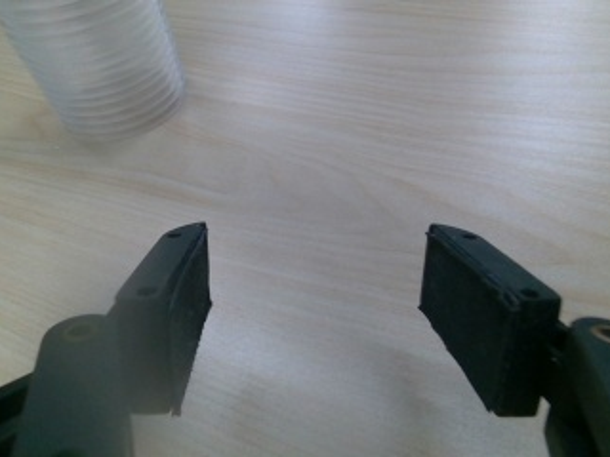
- the spot at (191, 397) ↔ the spot at (50, 134) distance (cm): 16.4
- proximity winner the spot at (191, 397) vs the spot at (195, 263): spot at (195, 263)
- distance from camera to the spot at (50, 134) (cm): 20.7
- the spot at (25, 218) camera distance (cm): 17.1
- the spot at (502, 218) depth from viewpoint (cm): 15.9
